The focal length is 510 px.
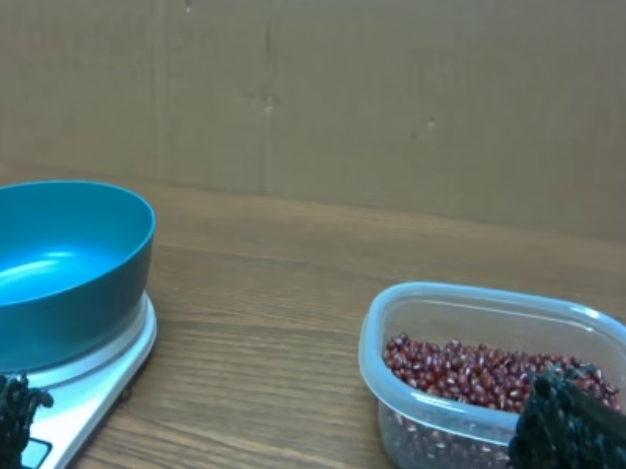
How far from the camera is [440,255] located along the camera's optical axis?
0.541m

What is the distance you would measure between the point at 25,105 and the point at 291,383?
1.830 ft

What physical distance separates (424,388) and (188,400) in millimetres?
153

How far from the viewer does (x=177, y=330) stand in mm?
399

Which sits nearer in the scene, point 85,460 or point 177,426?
point 85,460

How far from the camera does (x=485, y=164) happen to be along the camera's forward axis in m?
0.593

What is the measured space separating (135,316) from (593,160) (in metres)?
0.505

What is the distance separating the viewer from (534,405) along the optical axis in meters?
0.098

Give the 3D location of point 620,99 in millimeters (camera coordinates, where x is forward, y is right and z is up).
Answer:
(541, 319, 141)

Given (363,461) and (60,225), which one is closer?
(363,461)

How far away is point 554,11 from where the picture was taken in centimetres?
51.7

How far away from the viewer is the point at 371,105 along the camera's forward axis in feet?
1.921

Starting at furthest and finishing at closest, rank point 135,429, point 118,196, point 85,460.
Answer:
point 118,196
point 135,429
point 85,460

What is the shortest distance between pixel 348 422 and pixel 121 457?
0.460 feet

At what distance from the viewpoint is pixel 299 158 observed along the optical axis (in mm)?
627

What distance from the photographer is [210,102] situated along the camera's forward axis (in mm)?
616

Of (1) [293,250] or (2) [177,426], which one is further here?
(1) [293,250]

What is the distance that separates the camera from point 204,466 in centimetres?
29.4

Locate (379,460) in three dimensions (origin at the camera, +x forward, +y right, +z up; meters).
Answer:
(0.308, 0.039, -0.134)

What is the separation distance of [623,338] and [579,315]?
0.089 ft

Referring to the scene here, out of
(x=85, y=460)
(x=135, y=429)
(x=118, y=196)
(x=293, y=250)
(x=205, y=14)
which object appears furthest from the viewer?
(x=205, y=14)

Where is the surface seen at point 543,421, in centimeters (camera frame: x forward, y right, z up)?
(9.4, 4.1, -3.3)

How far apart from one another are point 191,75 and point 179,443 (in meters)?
0.444
